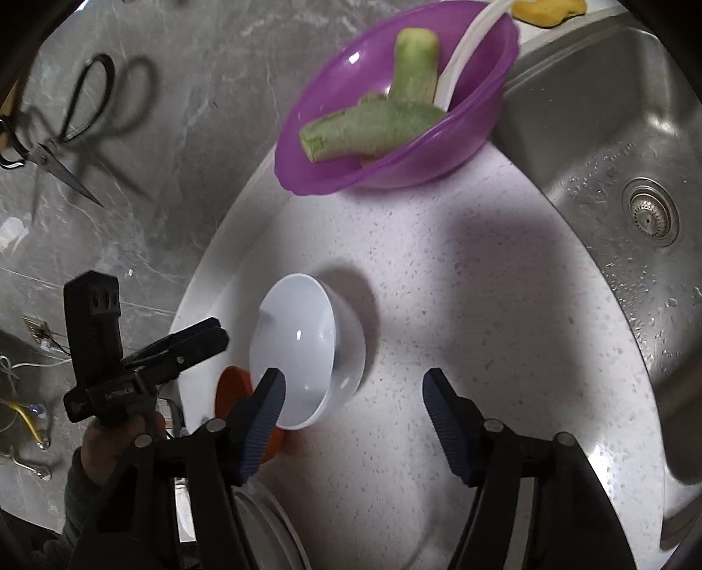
the point at (234, 290) camera distance: 39.3 centimetres
the point at (371, 431) camera distance: 17.9 centimetres
the point at (330, 416) camera distance: 21.0 centimetres
the point at (277, 462) camera distance: 24.6 centimetres
the point at (319, 256) camera distance: 25.9 centimetres
the point at (529, 295) camera distance: 12.6 centimetres
